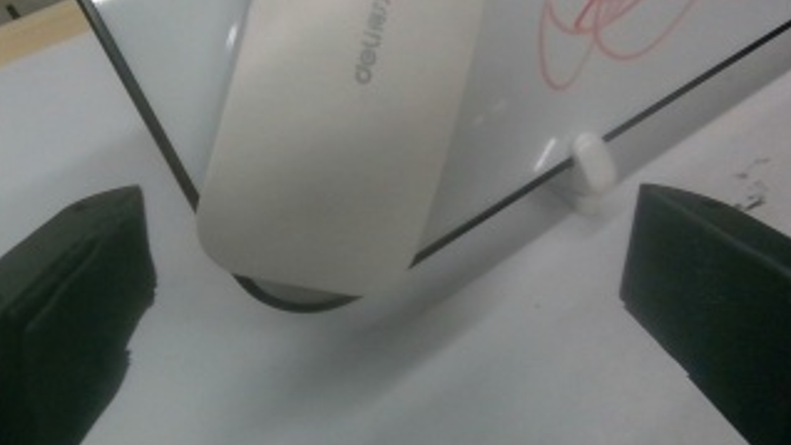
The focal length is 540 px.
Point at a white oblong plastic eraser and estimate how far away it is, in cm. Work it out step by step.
Pixel: (354, 65)
Endpoints: (243, 42), (460, 99)
Size in the image = √((460 − 243)² + (99 − 42)²) = 224 px
Actual size ≈ 5.9 cm
Distance = focal length × actual size ÷ size in the image = 540 × 5.9 ÷ 224 = 14.2 cm
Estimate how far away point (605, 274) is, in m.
0.194
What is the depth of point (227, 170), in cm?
13.8
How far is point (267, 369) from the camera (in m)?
0.190
